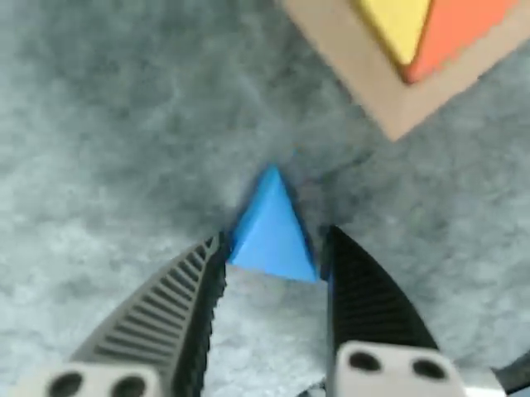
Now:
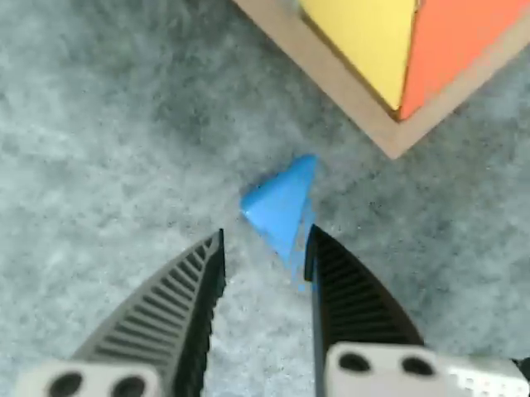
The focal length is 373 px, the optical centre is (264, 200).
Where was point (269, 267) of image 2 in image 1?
hidden
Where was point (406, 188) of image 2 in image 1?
[401, 177]
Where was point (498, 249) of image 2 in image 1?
[499, 251]
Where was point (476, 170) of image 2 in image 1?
[491, 158]
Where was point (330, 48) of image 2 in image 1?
out of view
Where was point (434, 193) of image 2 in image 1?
[435, 185]
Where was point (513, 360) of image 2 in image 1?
[493, 370]
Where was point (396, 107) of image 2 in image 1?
[408, 60]
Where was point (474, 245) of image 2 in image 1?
[473, 247]
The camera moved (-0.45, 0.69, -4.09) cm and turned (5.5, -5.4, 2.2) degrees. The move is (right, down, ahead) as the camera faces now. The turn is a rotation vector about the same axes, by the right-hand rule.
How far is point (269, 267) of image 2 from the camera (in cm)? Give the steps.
In image 1: hidden, so can't triangulate
Estimated depth ~ 16.9 cm
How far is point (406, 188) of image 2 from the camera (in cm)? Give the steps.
In image 1: (401, 177)
Lens distortion: small
With the camera's turn undone = (401, 177) rotated by (-5.5, 5.4, -2.2) degrees = (442, 207)
Shift in x = 442 - 406 = 36 px
Pixels from centre = 442 - 264 = 178 px
Depth = (focal length * move right - pixels from centre * move ahead) / shift = (373 * (-0.45) - 178 * (-4.09)) / 36 = (-167.85 - (-728.02)) / 36 = 560.17 / 36 = 15.6 cm
